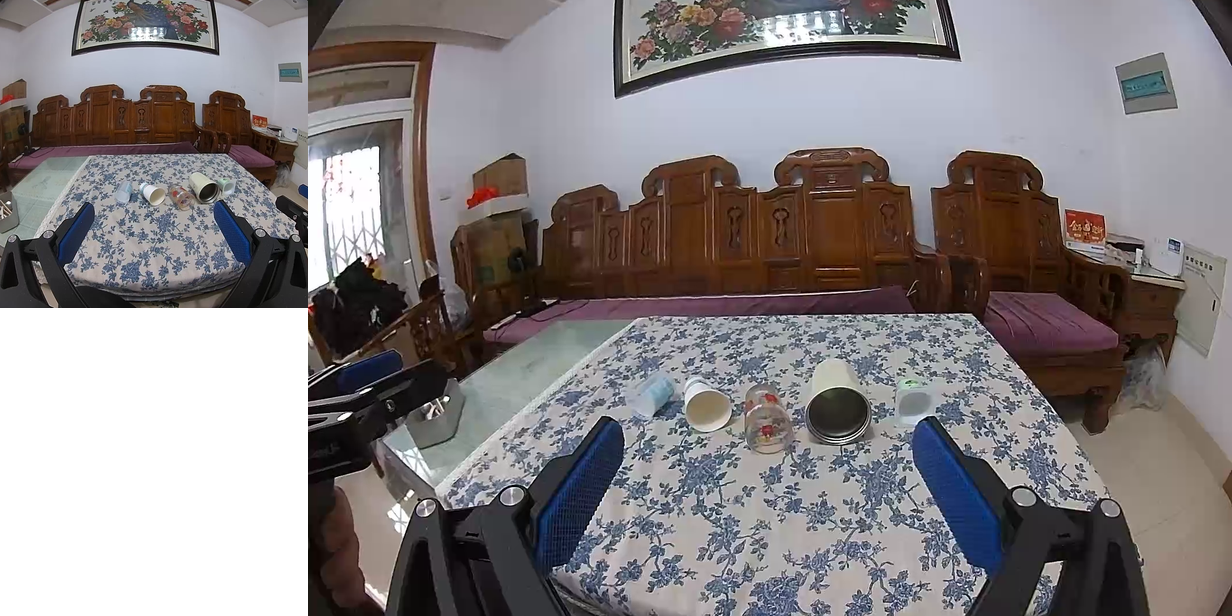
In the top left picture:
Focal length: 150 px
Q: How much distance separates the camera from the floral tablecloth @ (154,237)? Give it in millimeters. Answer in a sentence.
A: The range from the camera to the floral tablecloth @ (154,237) is 378 millimeters.
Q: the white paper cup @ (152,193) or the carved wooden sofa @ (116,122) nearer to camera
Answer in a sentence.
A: Of the white paper cup @ (152,193) and the carved wooden sofa @ (116,122), the shallower in depth is the white paper cup.
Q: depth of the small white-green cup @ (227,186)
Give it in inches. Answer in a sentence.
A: The distance between the lens and the small white-green cup @ (227,186) is 21.9 inches.
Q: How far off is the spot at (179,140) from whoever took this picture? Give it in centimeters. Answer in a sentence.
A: The distance from the camera to the spot at (179,140) is 162.8 centimeters.
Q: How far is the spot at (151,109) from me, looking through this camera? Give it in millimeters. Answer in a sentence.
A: From where the picture was taken, the spot at (151,109) is about 1583 millimeters away.
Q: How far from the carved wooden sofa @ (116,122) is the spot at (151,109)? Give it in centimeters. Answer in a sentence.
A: The direct distance between the spot at (151,109) and the carved wooden sofa @ (116,122) works out to 41.0 centimeters.
